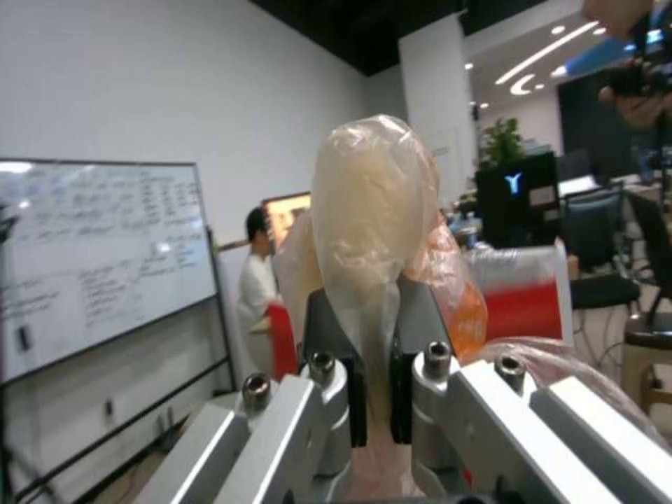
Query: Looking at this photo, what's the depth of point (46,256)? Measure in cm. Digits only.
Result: 187.7
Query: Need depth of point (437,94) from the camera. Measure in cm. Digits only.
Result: 540.0
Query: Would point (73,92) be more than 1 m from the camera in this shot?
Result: Yes
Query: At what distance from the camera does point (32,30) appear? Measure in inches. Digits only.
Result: 79.4
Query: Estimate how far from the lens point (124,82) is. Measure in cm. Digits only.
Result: 246.5
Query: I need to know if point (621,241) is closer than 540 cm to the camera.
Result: Yes
